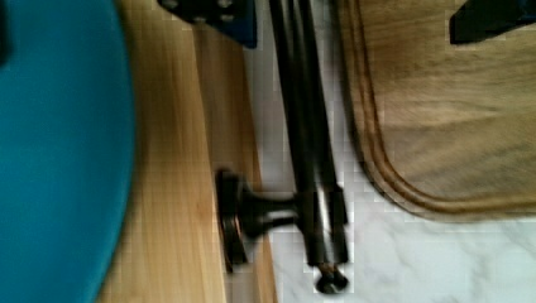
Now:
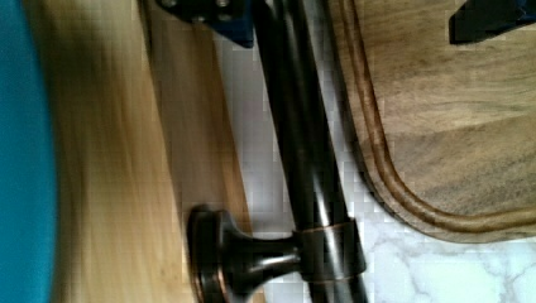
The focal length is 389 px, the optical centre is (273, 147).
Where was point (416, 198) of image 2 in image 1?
[403, 181]
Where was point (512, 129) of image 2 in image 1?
[489, 126]
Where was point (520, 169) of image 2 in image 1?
[494, 162]
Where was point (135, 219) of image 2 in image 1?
[180, 167]
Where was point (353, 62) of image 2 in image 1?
[356, 62]
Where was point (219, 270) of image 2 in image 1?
[236, 217]
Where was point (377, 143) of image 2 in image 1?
[372, 132]
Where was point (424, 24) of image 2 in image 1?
[418, 33]
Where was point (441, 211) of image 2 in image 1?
[425, 194]
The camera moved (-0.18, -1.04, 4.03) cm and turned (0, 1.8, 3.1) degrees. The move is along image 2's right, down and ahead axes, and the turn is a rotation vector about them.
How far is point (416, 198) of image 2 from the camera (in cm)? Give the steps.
Same point in image 1: (403, 181)
Lens distortion: small
With the camera's turn undone = (403, 181) rotated by (0, -1.8, -3.1) degrees = (391, 174)
Shift in x = 391 - 416 = -25 px
Pixels from centre = 391 - 273 = 118 px
Depth = (focal length × move right - pixels from centre × move ahead) / shift = (389 × (-0.18) - 118 × 4.03) / (-25) = (-70.02 - 475.54) / (-25) = -545.56 / (-25) = 21.8 cm
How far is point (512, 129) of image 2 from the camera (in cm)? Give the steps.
Same point in image 1: (489, 126)
Lens distortion: small
With the camera's turn undone = (489, 126) rotated by (0, -1.8, -3.1) degrees = (472, 115)
Shift in x = 472 - 512 = -40 px
Pixels from centre = 472 - 273 = 199 px
Depth = (focal length × move right - pixels from centre × move ahead) / shift = (389 × (-0.18) - 199 × 4.03) / (-40) = (-70.02 - 801.97) / (-40) = -871.99 / (-40) = 21.8 cm
